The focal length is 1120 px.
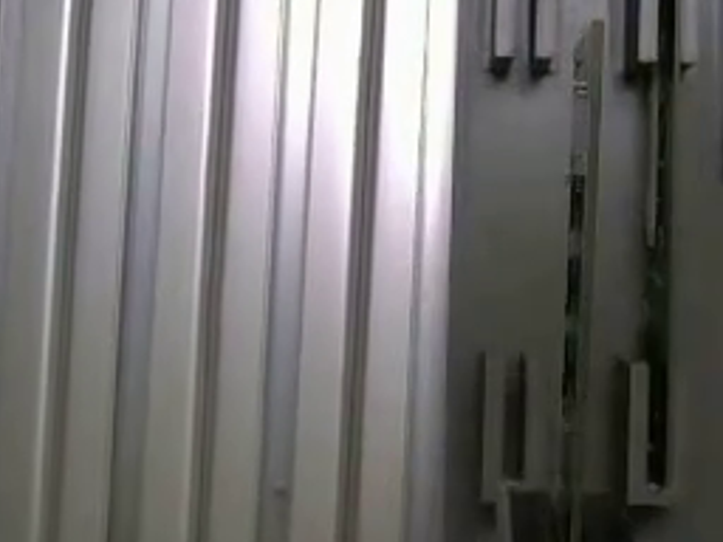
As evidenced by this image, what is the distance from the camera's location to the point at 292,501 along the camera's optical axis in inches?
12.21

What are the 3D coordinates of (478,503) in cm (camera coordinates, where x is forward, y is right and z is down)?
(29.6, 3.1, 6.1)

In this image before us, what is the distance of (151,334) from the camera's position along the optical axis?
311mm

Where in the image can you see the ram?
(580, 249)

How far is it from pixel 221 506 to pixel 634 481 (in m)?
0.112

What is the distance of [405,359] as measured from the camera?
0.307 meters

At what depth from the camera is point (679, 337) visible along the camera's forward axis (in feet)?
0.951

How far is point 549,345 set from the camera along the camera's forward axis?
0.293 m

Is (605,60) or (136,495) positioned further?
(136,495)

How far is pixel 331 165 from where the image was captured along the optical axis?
307 millimetres

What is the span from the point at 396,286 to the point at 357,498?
0.193 feet

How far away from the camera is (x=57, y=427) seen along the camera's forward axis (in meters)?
0.313

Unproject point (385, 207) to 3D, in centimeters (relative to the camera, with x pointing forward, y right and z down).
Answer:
(30.6, 0.7, -1.8)

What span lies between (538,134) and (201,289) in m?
0.100

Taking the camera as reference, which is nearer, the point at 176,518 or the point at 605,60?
the point at 605,60

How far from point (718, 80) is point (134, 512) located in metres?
0.196

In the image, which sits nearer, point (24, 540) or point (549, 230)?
point (549, 230)

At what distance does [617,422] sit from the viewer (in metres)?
0.284
